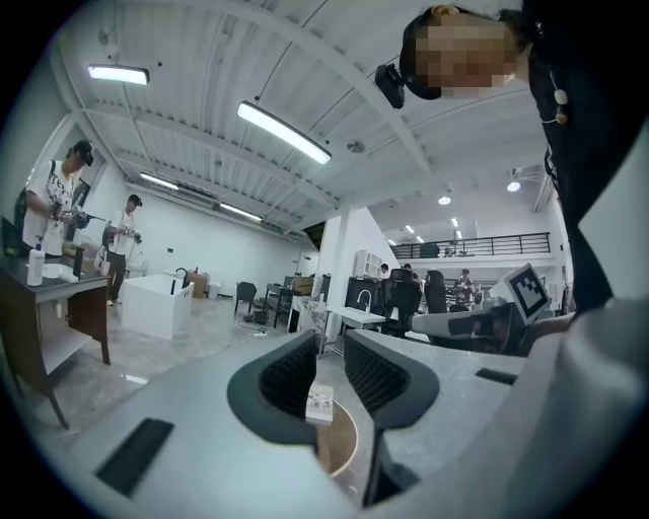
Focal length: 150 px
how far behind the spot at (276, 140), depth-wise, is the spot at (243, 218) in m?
The gap is 2.79 m.

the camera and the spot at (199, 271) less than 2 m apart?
Nope.

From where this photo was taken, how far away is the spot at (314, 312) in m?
Somewhere near 2.38 m.

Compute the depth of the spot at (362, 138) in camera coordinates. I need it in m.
The camera is 1.61 m from the spot at (362, 138).

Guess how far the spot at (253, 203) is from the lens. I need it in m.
Around 3.71 m.

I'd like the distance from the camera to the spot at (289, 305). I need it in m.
I'd estimate 3.52 m.

